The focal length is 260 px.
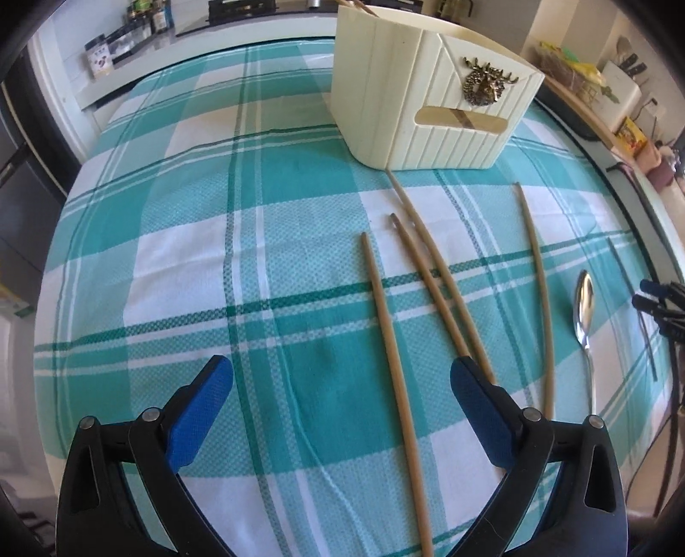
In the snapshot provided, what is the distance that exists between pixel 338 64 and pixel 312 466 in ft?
0.986

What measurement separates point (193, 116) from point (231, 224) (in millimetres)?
193

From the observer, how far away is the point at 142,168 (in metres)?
0.194

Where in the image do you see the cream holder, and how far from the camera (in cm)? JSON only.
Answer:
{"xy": [428, 103], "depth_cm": 14.4}

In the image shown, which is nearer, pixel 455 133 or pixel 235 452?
pixel 235 452

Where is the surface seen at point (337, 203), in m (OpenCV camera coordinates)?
(-0.002, -0.058, 0.187)

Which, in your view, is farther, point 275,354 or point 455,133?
point 455,133

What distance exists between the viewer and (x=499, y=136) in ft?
0.597

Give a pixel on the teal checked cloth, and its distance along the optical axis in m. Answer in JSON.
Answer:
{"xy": [171, 266], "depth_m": 0.155}

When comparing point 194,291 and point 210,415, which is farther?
point 194,291

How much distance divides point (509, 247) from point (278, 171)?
0.201 metres

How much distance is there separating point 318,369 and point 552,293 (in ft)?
0.661

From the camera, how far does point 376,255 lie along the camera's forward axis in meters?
0.172

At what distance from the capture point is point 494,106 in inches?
5.84

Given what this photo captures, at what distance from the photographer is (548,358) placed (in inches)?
5.74

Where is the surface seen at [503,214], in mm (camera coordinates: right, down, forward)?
(149, -63, 203)

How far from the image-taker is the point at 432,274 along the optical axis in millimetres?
169

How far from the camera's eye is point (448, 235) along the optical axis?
0.605 feet

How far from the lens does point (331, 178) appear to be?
197 millimetres
